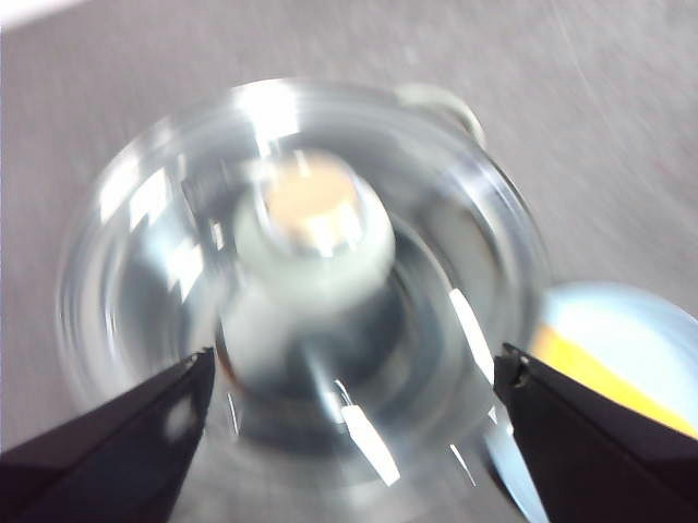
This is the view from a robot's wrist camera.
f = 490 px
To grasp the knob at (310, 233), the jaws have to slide left.
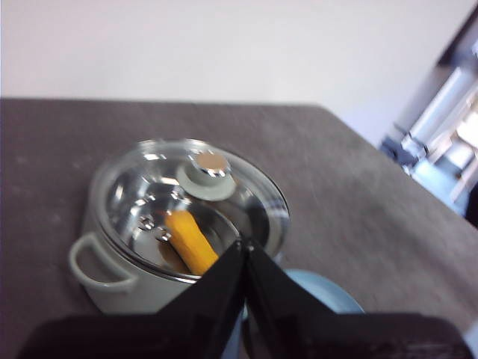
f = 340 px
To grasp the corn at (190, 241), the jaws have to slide left.
